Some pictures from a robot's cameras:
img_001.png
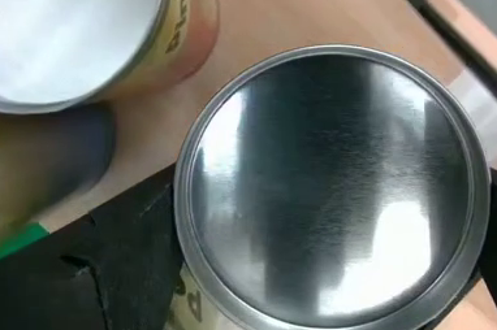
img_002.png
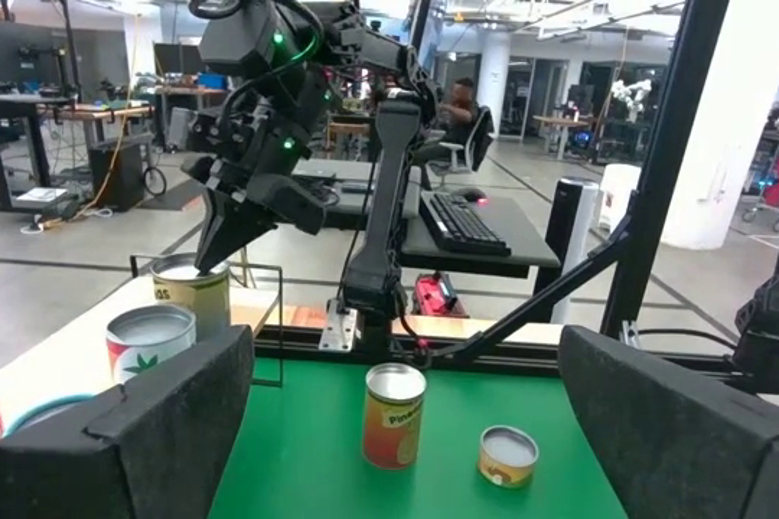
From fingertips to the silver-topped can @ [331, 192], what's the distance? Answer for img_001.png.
14mm
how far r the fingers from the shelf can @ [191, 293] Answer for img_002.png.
327mm
